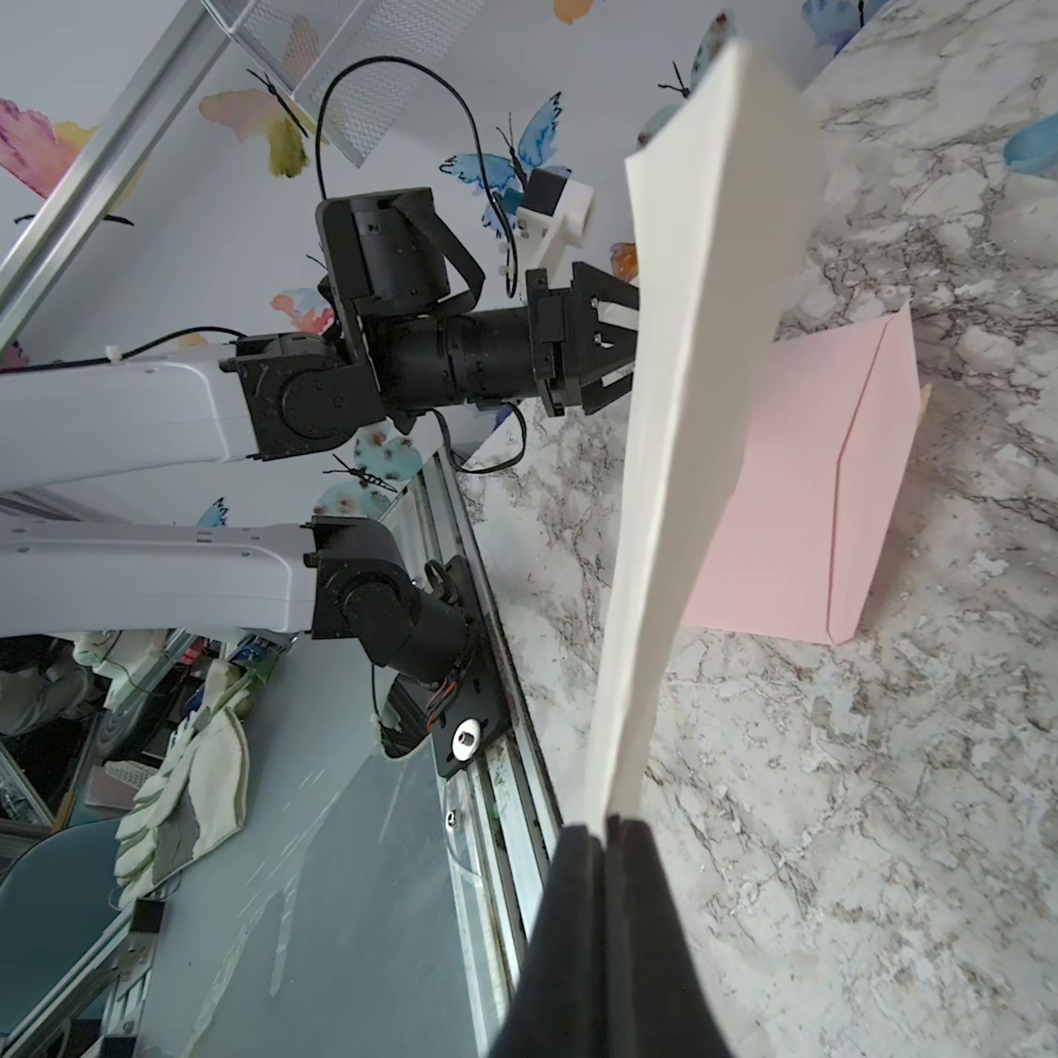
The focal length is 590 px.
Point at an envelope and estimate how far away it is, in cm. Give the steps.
Pixel: (808, 493)
Endpoints: (766, 635), (866, 321)
Size in pixels = √((866 - 766)² + (635 - 321)²) = 330 px
True size ≈ 20.7 cm
Distance from the camera = focal length × true size / size in pixels = 590 × 20.7 / 330 = 37.0 cm
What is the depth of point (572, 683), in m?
0.421
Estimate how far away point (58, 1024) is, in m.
0.630
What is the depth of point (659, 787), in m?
0.342
